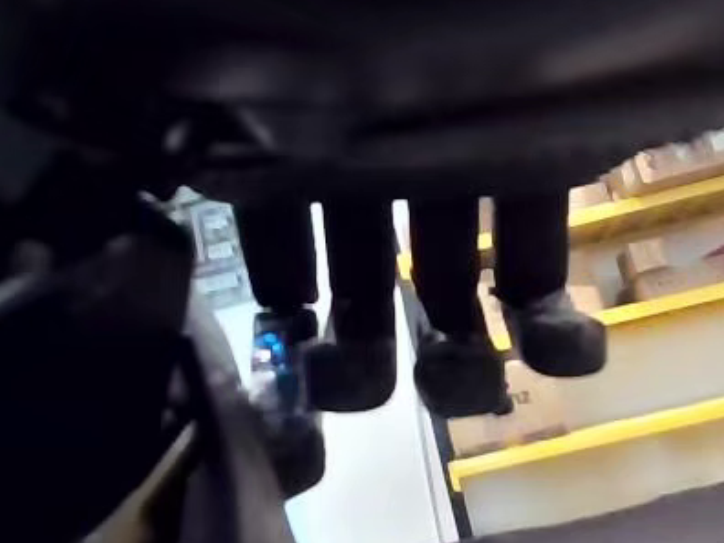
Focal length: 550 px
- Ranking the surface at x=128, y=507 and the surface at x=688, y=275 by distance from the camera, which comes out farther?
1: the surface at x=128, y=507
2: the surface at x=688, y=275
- 2
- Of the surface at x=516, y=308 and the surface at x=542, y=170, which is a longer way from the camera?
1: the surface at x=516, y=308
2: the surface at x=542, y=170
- 1
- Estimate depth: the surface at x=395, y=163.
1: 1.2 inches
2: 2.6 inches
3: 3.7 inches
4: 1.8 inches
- 2
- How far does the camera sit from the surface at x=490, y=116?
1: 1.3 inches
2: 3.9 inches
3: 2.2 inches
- 3
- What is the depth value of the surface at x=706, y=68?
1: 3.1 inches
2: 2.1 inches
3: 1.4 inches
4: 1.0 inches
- 2
